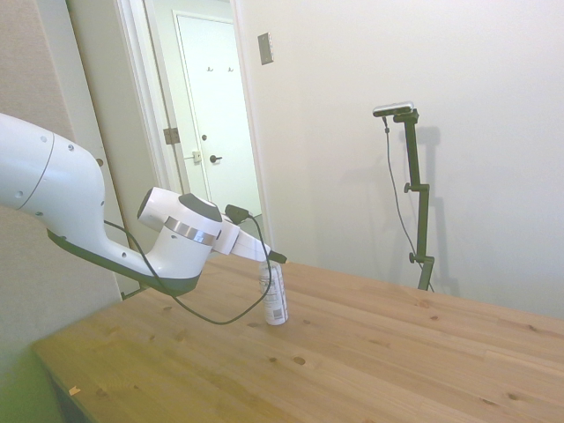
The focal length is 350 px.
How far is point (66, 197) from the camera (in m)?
0.445
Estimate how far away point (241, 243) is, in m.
0.698
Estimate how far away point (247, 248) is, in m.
0.700
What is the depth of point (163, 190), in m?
0.672
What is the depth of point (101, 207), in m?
0.493
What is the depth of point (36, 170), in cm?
41.2
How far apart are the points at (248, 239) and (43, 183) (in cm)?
36.8
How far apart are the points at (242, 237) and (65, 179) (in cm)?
33.9
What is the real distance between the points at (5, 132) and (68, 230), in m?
0.140
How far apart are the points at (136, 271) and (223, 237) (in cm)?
18.6
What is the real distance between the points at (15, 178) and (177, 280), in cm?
28.0
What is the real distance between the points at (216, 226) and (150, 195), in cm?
14.6
